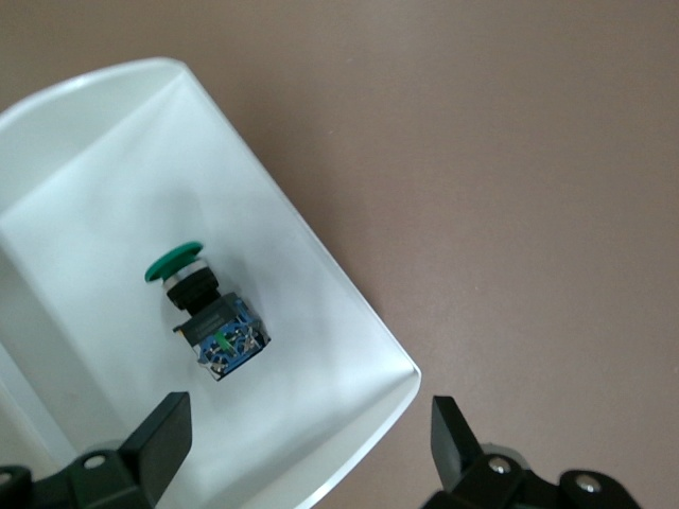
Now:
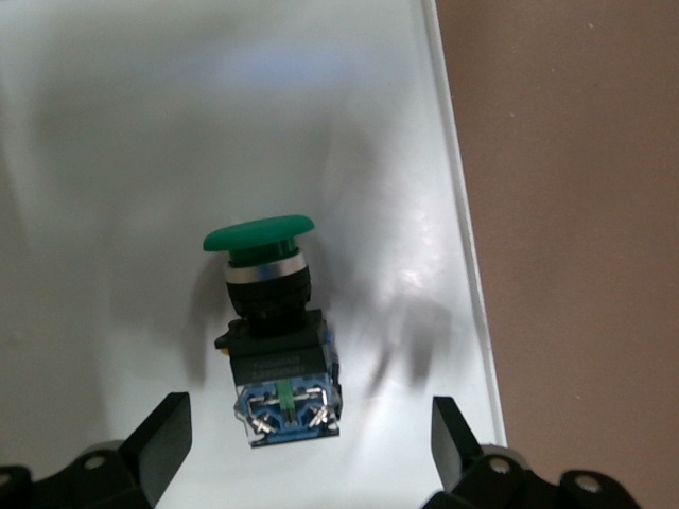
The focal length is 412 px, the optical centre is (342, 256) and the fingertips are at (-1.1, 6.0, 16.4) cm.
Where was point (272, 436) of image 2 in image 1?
[226, 369]
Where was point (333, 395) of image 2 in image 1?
[248, 328]
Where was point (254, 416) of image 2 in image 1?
[211, 362]
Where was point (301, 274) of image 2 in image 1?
[204, 270]
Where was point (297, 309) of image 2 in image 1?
[208, 290]
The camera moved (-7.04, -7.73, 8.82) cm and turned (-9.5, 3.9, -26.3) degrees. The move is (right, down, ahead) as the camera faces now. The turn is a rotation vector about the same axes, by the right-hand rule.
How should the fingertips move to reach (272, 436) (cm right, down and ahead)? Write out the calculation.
Same point in image 1: (226, 369)
Lens distortion: small
Corrected for the turn = (226, 369) rotated by (9.5, -3.9, 26.3) degrees = (175, 233)
Shift in y = 233 - 436 = -203 px
Pixels from centre = 233 - 256 = -23 px
Depth = (focal length * move down - pixels from centre * move ahead) / shift = (412 * (-7.73) - (-23) * 8.82) / (-203) = (-3184.76 - (-202.86)) / (-203) = -2981.9 / (-203) = 14.7 cm
Right of the camera = (x - centre x) * depth / focal length = (272 - 342) * 14.7 / 412 = -2.5 cm
Down from the camera = (y - centre y) * depth / focal length = (436 - 256) * 14.7 / 412 = 6.4 cm
Offset = (right, down, depth) - fingertips = (-2.5, 6.4, 14.7) - (-1.1, 6.0, 16.4) = (-1.4, 0.4, -1.7) cm
If I closed now, would that point be between the fingertips? yes
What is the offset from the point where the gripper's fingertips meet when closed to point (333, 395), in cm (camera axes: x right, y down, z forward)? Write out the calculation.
Same point in image 1: (248, 328)
Lens distortion: small
Corrected for the turn = (248, 328) rotated by (9.5, -3.9, 26.3) degrees = (212, 206)
Shift in y = 206 - 395 = -189 px
Pixels from centre = 206 - 256 = -50 px
Depth = (focal length * move down - pixels from centre * move ahead) / shift = (412 * (-7.73) - (-50) * 8.82) / (-189) = (-3184.76 - (-441)) / (-189) = -2743.76 / (-189) = 14.5 cm
Right of the camera = (x - centre x) * depth / focal length = (333 - 342) * 14.5 / 412 = -0.3 cm
Down from the camera = (y - centre y) * depth / focal length = (395 - 256) * 14.5 / 412 = 4.9 cm
Offset = (right, down, depth) - fingertips = (-0.3, 4.9, 14.5) - (-1.1, 6.0, 16.4) = (0.8, -1.1, -1.9) cm
If I closed now, would that point be between the fingertips? maybe
